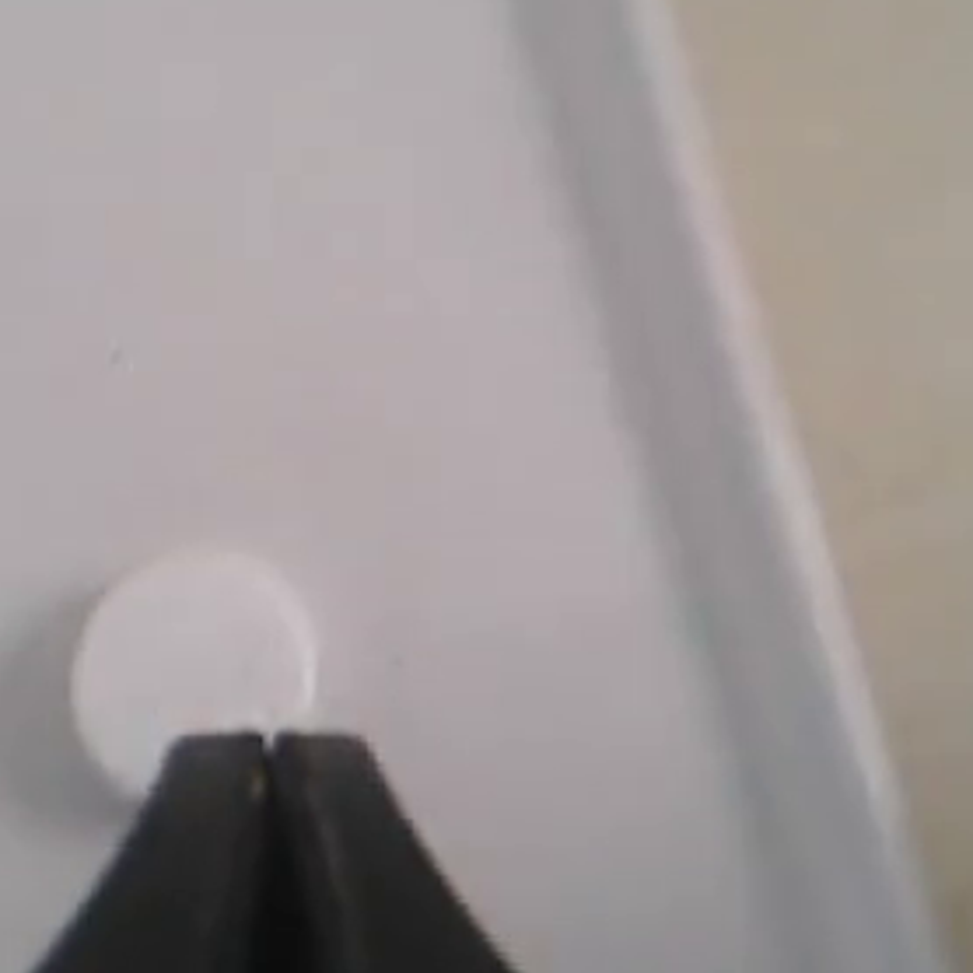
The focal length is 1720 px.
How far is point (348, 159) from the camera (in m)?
0.303
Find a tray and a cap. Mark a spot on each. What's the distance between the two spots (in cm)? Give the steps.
Tray: at (33, 169), depth ≈ 30.5 cm
Cap: at (194, 666), depth ≈ 28.7 cm
Difference across the image ≈ 9.0 cm
Depth difference = 30.5 - 28.7 = 1.8 cm
Straight-line distance = sqrt(difference across the image^2 + depth difference^2) = sqrt(9.0^2 + 1.8^2) = 9.2 cm
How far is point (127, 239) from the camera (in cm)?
30.2
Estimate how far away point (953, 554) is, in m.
0.289
